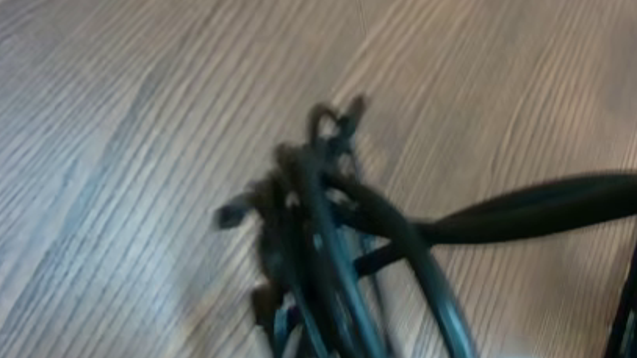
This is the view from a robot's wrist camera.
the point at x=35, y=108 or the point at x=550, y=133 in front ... the point at x=35, y=108
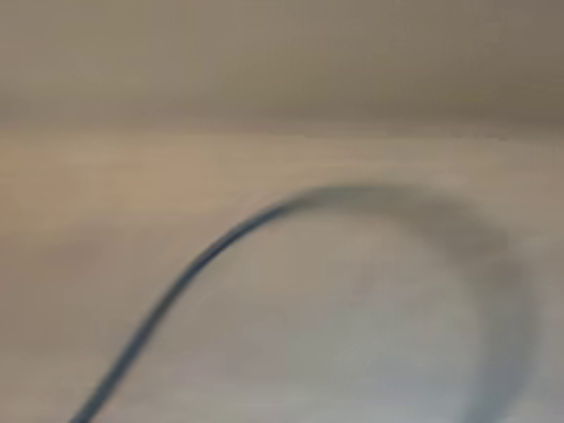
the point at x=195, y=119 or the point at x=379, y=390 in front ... the point at x=379, y=390
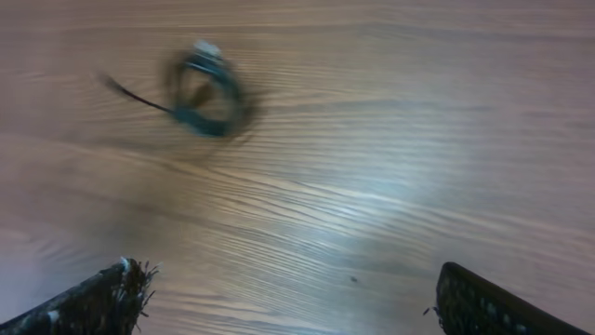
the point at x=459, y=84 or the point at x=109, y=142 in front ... the point at x=459, y=84
